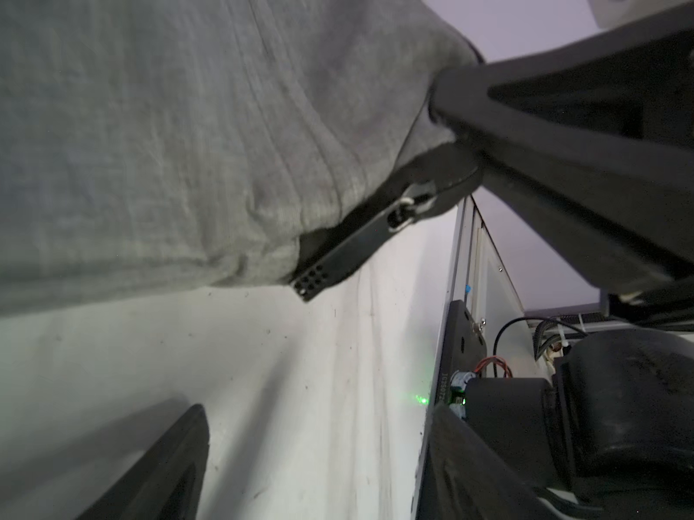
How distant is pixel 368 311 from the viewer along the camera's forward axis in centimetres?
18.7

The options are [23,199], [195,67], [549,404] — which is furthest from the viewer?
[549,404]

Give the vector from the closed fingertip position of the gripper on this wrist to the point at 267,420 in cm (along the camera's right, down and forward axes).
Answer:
(-2.5, 1.2, 2.1)

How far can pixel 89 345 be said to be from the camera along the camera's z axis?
0.078 meters

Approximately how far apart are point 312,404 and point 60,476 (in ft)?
0.292

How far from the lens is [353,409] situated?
0.515 ft

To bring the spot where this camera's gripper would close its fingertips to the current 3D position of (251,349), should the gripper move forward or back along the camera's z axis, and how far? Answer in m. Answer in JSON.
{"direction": "forward", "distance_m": 0.023}

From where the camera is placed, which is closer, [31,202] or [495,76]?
[31,202]

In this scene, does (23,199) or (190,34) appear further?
(190,34)

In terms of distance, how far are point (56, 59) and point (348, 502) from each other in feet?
0.596

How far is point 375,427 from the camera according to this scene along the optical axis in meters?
0.168

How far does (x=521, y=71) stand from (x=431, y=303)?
0.198 m

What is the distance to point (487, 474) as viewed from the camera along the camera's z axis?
71 millimetres

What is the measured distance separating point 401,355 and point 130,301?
0.166 metres

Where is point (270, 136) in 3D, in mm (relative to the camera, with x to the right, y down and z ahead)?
(-24, -36, 89)

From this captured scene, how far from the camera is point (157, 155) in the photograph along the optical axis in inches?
2.76

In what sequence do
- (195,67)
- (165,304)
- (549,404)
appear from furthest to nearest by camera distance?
(549,404) → (165,304) → (195,67)

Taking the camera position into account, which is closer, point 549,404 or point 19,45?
point 19,45

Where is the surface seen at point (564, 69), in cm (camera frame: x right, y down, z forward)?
(6.2, -5.1, 8.8)

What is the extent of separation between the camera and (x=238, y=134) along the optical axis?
0.083 metres

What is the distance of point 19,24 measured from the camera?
5.6cm

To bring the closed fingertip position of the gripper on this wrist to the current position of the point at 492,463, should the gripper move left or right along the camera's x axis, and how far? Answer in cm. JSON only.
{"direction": "right", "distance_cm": 4.2}

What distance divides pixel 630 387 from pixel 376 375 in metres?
0.138

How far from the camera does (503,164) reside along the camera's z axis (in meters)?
0.091

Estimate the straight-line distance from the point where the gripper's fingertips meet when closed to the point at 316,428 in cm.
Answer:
4.7

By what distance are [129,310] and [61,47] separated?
0.216ft

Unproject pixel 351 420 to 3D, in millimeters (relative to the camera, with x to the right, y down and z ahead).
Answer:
(2, 78, 154)
